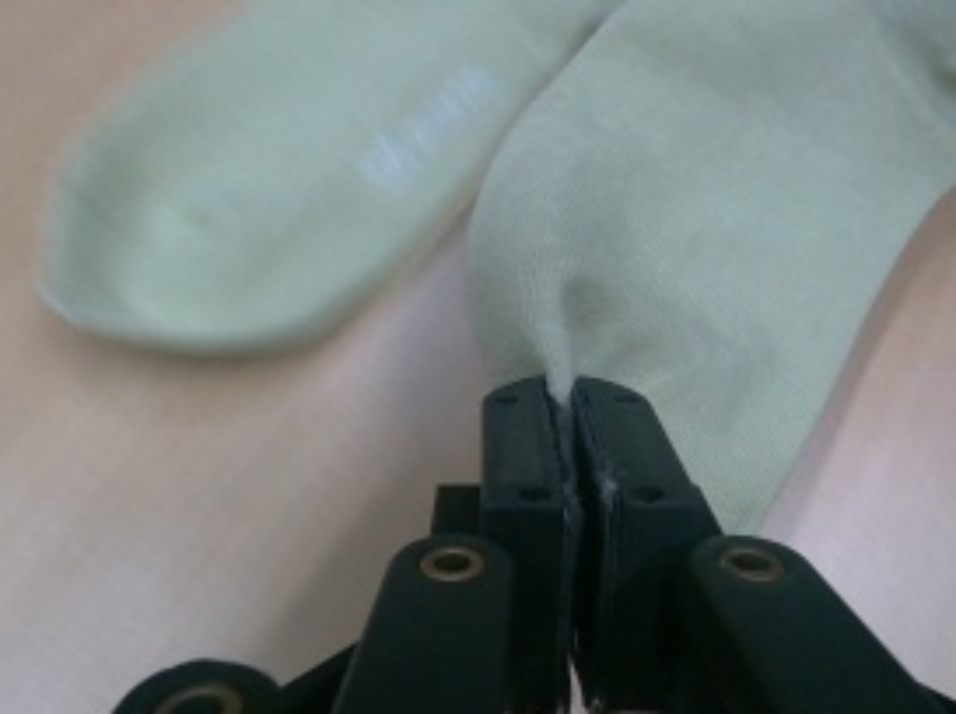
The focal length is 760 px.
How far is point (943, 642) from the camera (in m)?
0.145
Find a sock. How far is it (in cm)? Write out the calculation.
Location: (726, 166)
Edges: (578, 52), (892, 263)
Size in the image = √((892 - 578)² + (263 - 52)²) = 378 px
Physical size ≈ 8.4 cm
Depth = focal length × physical size / size in the image = 760 × 8.4 / 378 = 16.9 cm
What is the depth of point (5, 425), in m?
0.156
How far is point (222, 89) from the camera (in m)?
0.195
